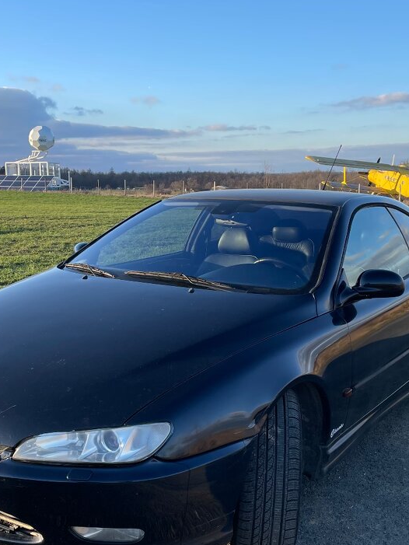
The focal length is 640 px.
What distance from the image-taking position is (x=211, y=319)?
2.70 meters

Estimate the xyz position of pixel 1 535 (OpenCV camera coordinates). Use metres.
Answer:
(-0.70, 0.91, 2.13)

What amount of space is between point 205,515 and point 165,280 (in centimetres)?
140

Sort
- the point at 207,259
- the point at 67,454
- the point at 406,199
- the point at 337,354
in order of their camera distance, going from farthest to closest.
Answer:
the point at 406,199 → the point at 207,259 → the point at 337,354 → the point at 67,454

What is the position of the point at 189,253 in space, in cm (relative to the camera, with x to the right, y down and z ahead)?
(-9, -11, 372)

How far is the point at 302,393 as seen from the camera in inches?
107

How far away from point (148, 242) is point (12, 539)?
2172 mm

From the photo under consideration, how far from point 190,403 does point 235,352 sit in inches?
14.2

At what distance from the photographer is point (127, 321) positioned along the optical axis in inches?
107

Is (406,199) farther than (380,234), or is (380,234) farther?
(406,199)

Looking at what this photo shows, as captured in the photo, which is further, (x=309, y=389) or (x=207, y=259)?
(x=207, y=259)

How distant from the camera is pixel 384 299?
345 centimetres

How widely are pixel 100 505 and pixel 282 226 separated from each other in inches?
77.5

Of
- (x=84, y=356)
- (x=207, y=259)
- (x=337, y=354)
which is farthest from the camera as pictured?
(x=207, y=259)

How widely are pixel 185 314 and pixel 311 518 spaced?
44.1 inches

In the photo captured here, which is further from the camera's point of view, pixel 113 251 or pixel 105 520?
pixel 113 251

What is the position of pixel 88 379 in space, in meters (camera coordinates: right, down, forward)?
(-0.42, 0.38, 2.26)

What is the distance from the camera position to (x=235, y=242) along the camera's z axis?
3573 millimetres

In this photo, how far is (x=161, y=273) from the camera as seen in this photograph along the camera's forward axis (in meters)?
3.39

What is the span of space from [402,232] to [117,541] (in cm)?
282

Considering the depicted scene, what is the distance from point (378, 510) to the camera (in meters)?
3.01

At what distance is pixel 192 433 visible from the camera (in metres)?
2.11

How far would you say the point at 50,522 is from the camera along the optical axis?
6.72ft
